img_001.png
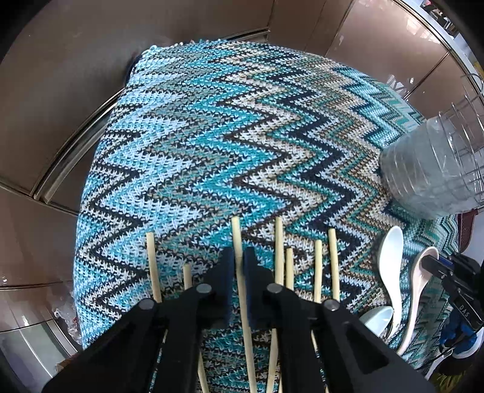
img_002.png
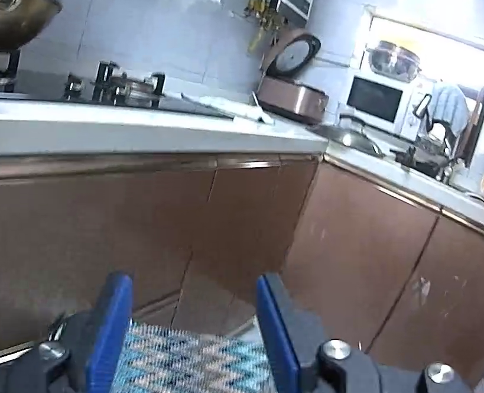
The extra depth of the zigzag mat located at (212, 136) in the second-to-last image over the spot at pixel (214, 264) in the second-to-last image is 0.021 m.
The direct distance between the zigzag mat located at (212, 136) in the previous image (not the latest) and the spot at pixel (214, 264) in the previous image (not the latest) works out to 0.098 m.
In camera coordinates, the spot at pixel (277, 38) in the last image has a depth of 1.605 m.
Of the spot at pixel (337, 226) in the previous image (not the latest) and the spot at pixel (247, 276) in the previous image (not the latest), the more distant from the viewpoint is the spot at pixel (337, 226) in the previous image (not the latest).
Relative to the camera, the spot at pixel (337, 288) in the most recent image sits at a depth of 1.232 m.
